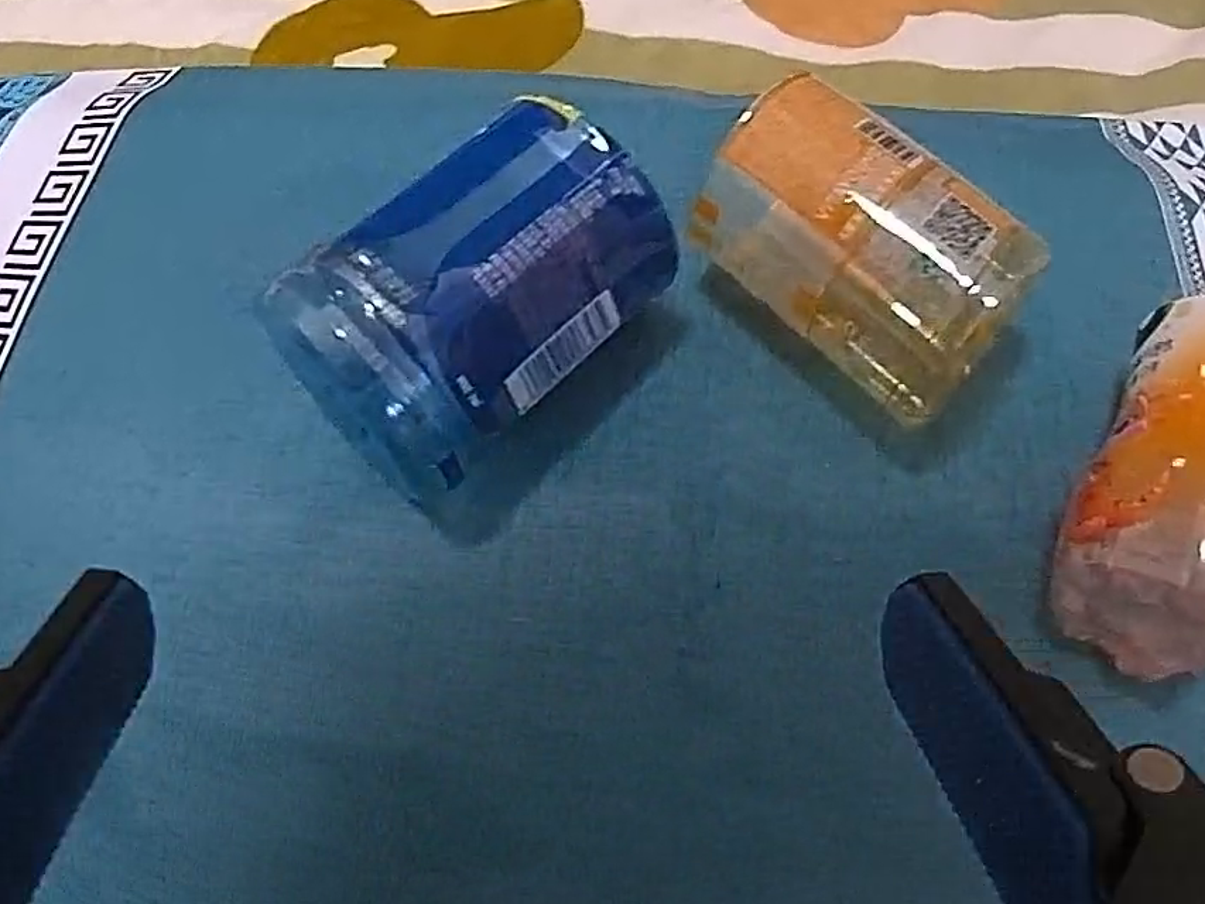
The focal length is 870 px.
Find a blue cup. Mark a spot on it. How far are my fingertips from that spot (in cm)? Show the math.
Where the fingertips would meet: pixel (520, 576), depth ≈ 12.9 cm
Blue cup: pixel (482, 298), depth ≈ 18.1 cm
Ahead = object depth - fingertip depth = 18.1 - 12.9 = 5.2 cm
Right of the fingertips ≈ -0.7 cm
Down from the fingertips ≈ -4.4 cm
Distance = √(ahead² + right² + down²) = √(5.2² + (-0.7)² + (-4.4)²) = 6.8 cm
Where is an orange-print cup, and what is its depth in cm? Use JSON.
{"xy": [1188, 489], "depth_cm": 14.1}
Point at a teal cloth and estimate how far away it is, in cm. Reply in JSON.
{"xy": [510, 786], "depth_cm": 18.0}
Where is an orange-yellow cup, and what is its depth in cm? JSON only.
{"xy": [863, 249], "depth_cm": 18.3}
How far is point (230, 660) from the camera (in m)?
0.202
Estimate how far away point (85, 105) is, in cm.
32.8
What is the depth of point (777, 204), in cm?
19.4
